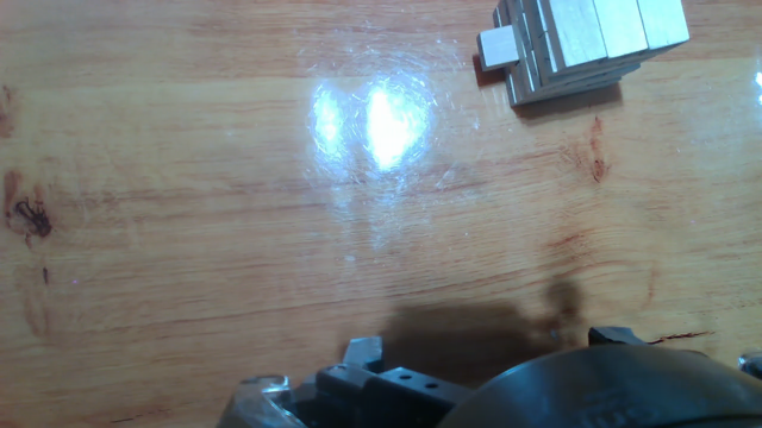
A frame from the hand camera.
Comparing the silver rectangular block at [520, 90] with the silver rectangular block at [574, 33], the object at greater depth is the silver rectangular block at [520, 90].
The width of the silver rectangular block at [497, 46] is 2.5 cm.
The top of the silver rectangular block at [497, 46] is 4.9 cm above the tabletop.
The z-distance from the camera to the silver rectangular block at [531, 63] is 35.4 cm.
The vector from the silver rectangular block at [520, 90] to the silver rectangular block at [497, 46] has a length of 3.6 cm.
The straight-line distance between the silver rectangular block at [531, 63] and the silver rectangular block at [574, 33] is 5.1 cm.
